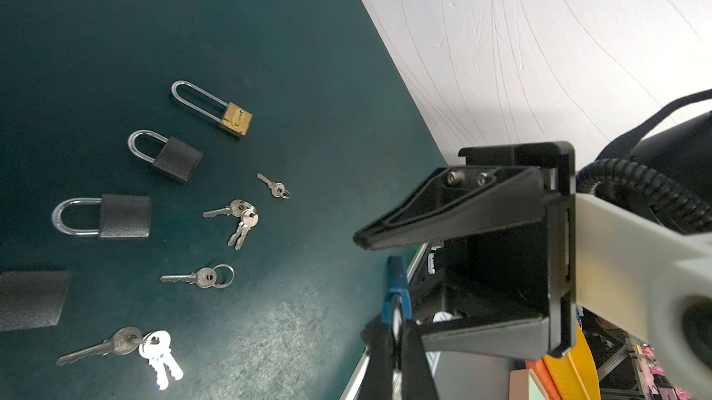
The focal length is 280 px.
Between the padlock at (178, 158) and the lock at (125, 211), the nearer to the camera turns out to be the lock.
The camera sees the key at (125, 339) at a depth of 8 in.
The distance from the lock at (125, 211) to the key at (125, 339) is 3 in.
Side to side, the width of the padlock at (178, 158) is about 1 in.
